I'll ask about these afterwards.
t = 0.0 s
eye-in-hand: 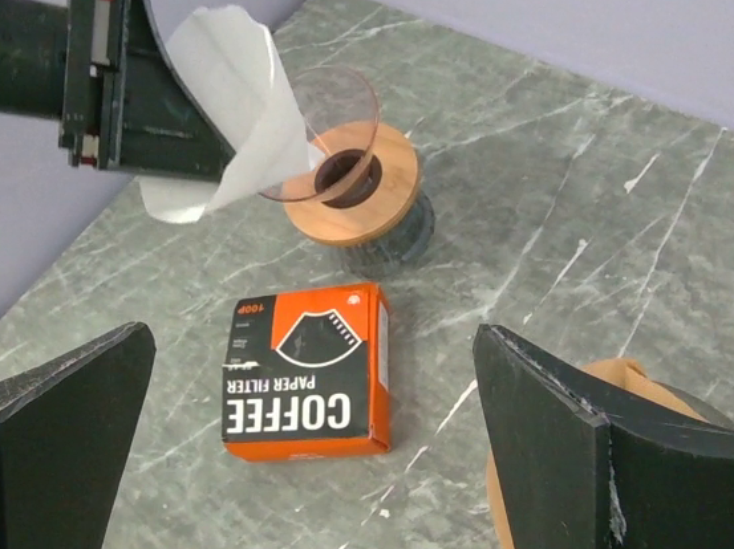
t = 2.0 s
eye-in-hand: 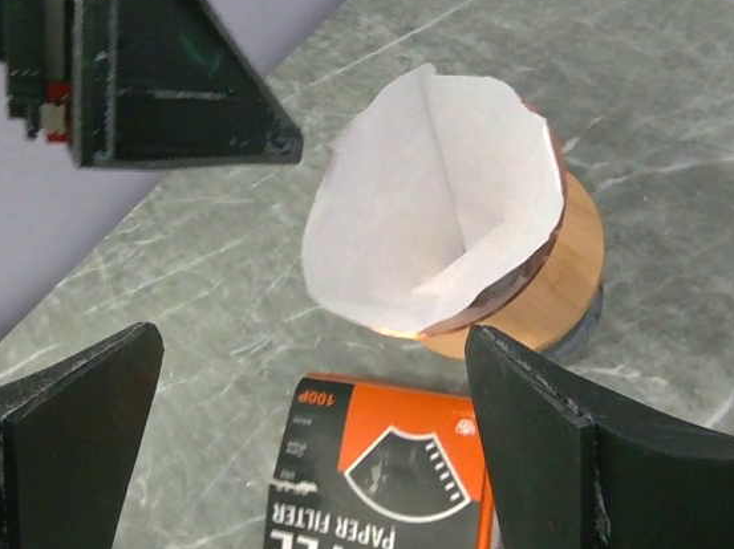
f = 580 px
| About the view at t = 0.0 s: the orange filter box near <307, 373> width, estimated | 14.2 centimeters. |
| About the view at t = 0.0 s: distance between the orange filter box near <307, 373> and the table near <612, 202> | 31.1 centimeters. |
